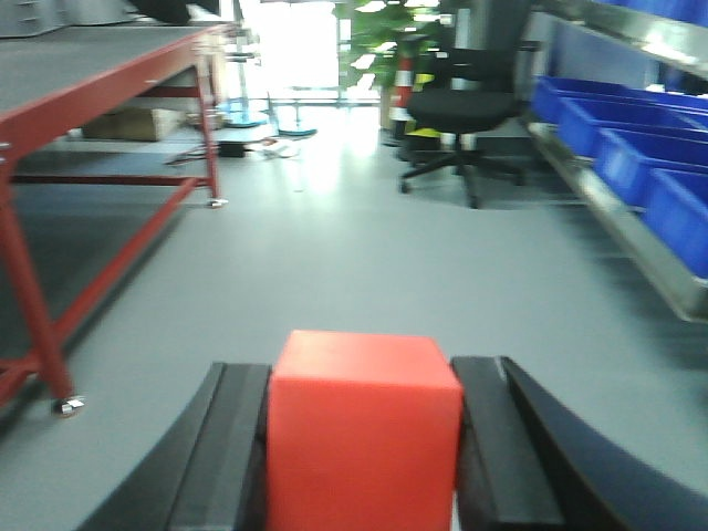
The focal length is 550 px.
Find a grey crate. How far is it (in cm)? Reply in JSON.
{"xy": [38, 21], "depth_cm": 232.0}
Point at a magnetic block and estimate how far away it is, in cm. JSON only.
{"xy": [365, 408], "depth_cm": 9.1}
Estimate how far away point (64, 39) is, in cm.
224.8
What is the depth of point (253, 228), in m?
2.40
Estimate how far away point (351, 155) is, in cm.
324.6
